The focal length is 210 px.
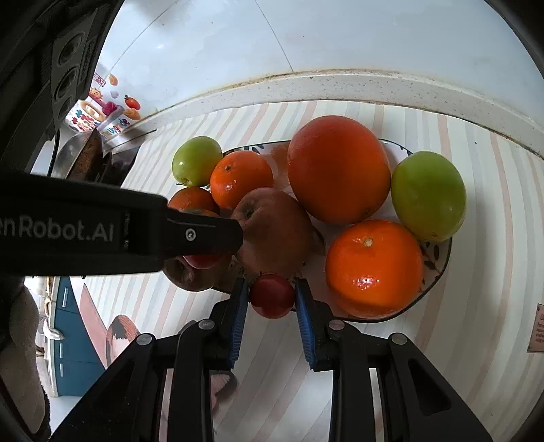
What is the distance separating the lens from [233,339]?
0.244ft

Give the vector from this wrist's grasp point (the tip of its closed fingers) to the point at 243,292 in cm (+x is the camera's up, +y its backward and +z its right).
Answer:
(0.3, 2.0, -1.6)

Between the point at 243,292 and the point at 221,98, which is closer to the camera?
the point at 243,292

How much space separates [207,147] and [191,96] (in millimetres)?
252

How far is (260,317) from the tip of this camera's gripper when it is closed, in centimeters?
6.3

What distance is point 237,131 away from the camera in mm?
295

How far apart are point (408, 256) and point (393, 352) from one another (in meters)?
0.058

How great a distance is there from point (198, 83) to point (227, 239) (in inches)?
13.94

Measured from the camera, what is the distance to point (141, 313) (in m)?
0.242

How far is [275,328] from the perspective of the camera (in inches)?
6.62

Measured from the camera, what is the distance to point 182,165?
7.66 inches

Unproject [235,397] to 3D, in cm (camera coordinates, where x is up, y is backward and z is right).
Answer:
(-16.0, -15.4, -3.4)

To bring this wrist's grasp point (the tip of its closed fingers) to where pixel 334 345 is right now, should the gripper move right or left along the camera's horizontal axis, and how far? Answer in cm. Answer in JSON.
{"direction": "right", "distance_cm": 2.4}

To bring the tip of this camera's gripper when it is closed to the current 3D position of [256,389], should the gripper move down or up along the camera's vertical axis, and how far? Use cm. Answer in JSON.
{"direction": "down", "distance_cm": 10.7}

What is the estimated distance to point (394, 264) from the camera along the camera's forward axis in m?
0.097

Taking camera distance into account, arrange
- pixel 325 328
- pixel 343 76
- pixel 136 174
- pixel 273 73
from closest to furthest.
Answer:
pixel 325 328 < pixel 343 76 < pixel 273 73 < pixel 136 174

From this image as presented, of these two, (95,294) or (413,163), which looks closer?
(413,163)

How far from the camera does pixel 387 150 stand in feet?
0.522

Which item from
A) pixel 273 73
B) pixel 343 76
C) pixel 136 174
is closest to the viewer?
pixel 343 76

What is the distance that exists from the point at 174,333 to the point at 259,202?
188 millimetres

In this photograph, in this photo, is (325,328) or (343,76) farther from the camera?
(343,76)

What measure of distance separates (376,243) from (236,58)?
0.311 meters

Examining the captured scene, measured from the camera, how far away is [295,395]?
0.137 m

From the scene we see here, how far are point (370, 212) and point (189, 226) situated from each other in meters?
0.108

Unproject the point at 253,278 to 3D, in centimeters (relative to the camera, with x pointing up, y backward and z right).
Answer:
(-3.4, -15.0, -1.3)

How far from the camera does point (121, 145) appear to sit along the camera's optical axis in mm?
633

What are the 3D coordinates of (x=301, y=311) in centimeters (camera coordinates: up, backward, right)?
(-3.9, -9.7, 1.5)
